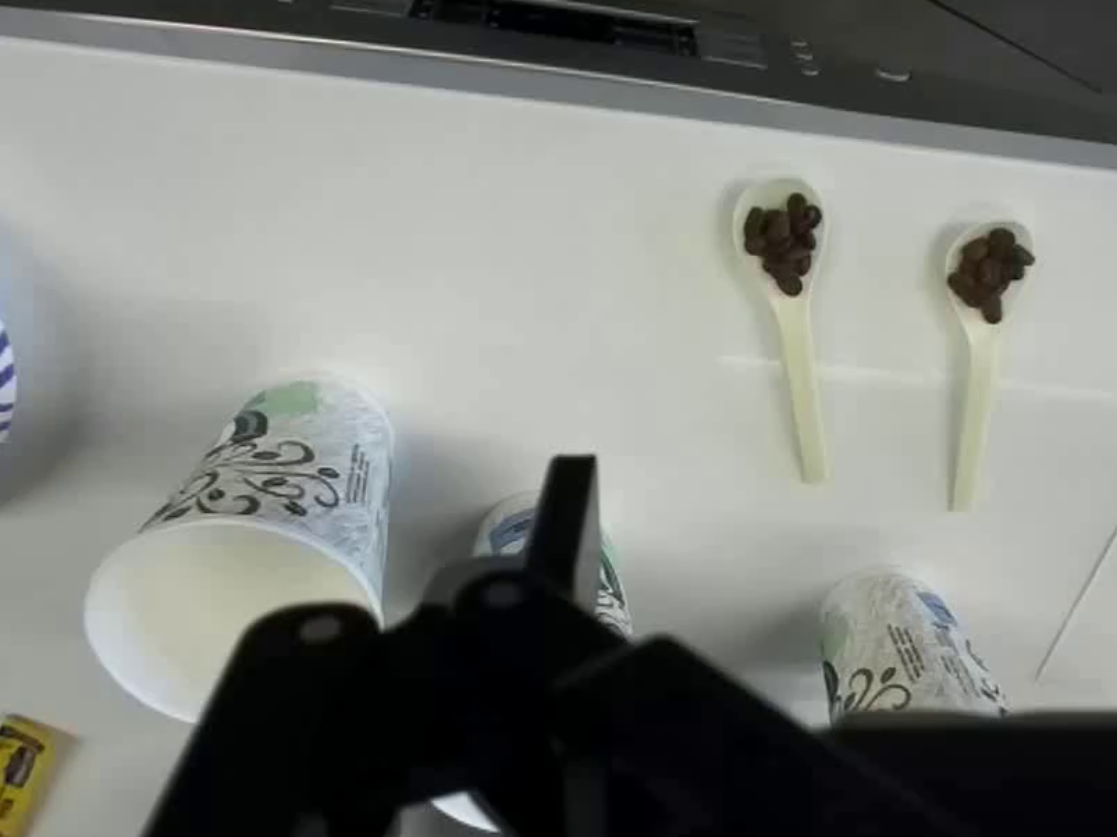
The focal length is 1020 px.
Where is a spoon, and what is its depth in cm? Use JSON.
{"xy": [762, 193], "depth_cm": 37.8}
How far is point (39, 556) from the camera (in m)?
0.44
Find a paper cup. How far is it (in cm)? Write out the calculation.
Position in the image: (262, 541)
Edge pixels: (141, 700), (390, 426)
Apparent span = sqrt((390 - 141)^2 + (700 - 426)^2) = 370 px
Actual span ≈ 12.6 cm
Depth = focal length * actual span / apparent span = 1020 * 12.6 / 370 = 34.7 cm
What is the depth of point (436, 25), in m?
0.40
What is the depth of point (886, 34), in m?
1.23
